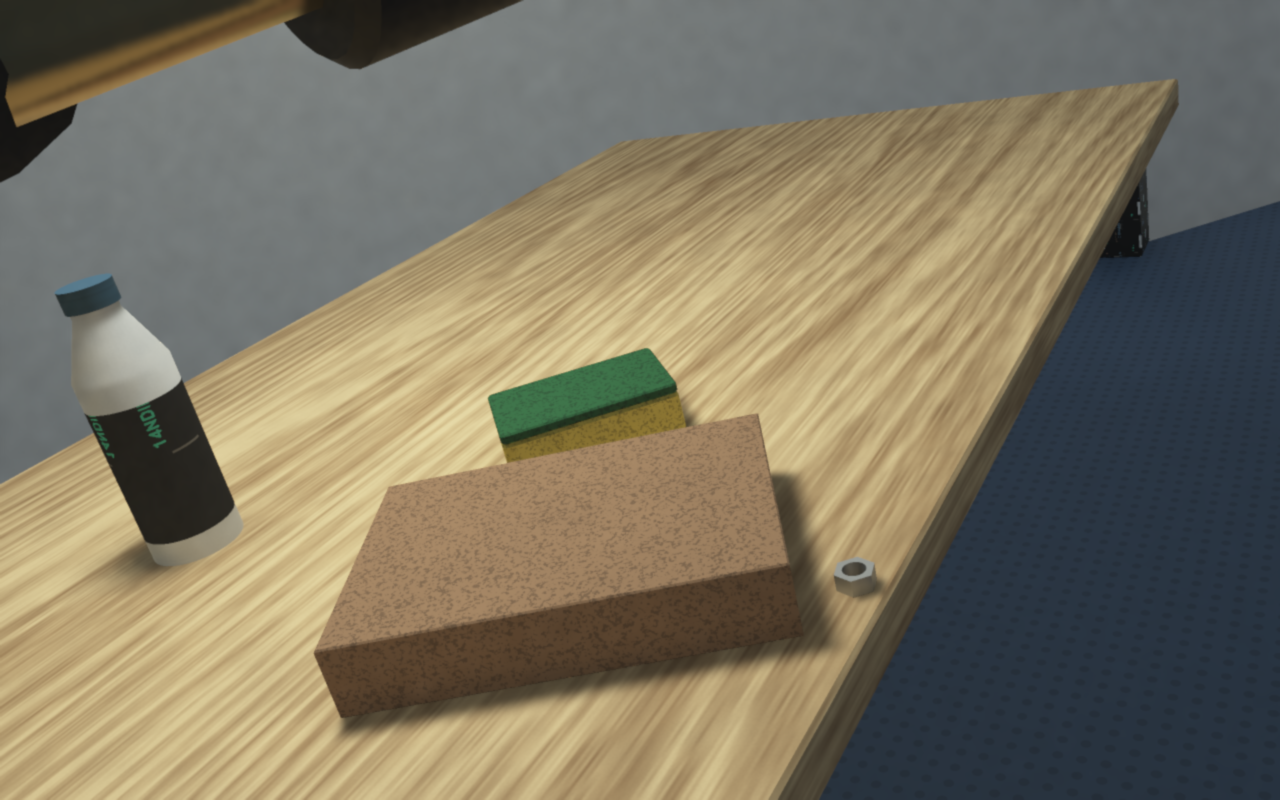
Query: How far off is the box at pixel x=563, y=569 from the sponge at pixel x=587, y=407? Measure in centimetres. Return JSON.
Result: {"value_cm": 17.0}
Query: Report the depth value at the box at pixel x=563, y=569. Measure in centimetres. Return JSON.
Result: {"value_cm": 47.2}
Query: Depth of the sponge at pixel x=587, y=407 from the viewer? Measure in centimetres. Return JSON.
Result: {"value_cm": 62.8}
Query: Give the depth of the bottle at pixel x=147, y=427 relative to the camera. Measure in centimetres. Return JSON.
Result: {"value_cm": 60.8}
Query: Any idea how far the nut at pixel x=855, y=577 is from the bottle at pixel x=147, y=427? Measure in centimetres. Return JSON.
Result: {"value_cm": 39.3}
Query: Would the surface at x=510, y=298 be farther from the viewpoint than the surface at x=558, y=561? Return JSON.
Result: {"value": true}
